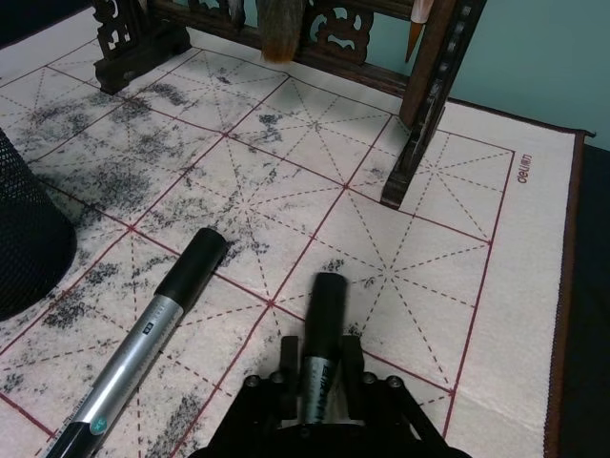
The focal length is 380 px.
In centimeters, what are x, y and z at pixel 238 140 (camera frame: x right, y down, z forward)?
(-4.8, -6.6, 28.1)

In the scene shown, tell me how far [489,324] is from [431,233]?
0.210 feet

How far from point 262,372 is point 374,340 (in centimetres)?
5.8

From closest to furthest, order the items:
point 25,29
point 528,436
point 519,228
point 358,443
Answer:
point 358,443, point 528,436, point 519,228, point 25,29

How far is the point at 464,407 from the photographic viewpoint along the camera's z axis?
17.3 centimetres

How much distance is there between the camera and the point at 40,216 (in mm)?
189

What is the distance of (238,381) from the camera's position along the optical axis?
17.7cm

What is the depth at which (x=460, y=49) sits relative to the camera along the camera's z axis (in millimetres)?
200

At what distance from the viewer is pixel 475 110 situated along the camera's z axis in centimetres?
31.8

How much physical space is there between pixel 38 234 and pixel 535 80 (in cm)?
36.1

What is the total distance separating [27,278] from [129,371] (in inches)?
2.96

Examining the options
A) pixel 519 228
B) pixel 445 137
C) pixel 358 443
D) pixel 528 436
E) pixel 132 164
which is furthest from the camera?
pixel 445 137

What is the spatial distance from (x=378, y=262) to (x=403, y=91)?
111 mm

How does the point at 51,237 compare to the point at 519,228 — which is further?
the point at 519,228

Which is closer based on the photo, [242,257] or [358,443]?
[358,443]

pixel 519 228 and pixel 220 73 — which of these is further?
pixel 220 73

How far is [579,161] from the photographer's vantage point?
0.277m

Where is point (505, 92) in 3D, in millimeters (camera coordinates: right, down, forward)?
(171, -116, 314)

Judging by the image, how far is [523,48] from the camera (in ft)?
0.944

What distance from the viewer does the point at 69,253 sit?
211 mm

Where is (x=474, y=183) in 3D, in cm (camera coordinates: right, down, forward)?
(12.1, -3.2, 26.4)

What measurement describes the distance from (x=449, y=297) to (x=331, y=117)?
171mm

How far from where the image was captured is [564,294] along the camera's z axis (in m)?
0.208
